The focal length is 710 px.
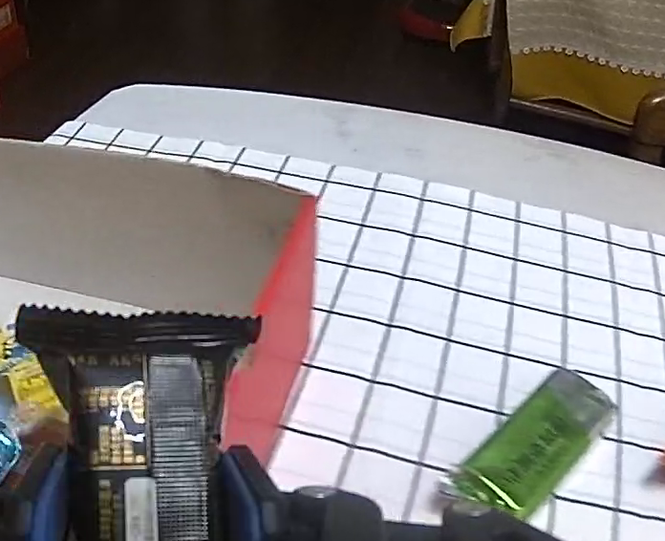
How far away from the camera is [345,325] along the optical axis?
44.5 centimetres

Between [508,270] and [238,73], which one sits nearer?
[508,270]

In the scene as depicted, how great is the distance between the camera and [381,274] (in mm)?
485

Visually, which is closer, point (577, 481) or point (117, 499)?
point (117, 499)

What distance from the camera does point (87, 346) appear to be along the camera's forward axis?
0.13 meters

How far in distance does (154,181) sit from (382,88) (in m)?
2.04

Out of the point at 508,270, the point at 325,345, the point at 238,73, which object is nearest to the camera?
the point at 325,345

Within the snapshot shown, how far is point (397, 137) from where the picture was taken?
628 mm

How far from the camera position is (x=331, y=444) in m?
0.38

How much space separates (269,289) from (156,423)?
17.9 cm

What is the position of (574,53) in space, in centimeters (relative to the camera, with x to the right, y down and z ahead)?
(71.9, -60.6, 189.5)

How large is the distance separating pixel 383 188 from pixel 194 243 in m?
0.21

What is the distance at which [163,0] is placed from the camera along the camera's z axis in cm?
293.5

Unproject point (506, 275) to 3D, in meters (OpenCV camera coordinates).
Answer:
(0.124, 0.003, 0.495)

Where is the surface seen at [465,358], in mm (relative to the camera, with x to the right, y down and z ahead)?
(83, 53, 432)

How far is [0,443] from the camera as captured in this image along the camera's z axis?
0.33m

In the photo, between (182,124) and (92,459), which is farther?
(182,124)

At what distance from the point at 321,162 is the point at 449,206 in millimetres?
113

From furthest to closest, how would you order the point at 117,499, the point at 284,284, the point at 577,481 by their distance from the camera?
the point at 577,481
the point at 284,284
the point at 117,499

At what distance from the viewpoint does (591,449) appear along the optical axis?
15.13 inches

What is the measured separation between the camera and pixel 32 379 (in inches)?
13.47

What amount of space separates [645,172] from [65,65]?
2.26m

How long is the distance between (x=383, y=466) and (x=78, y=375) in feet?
0.87
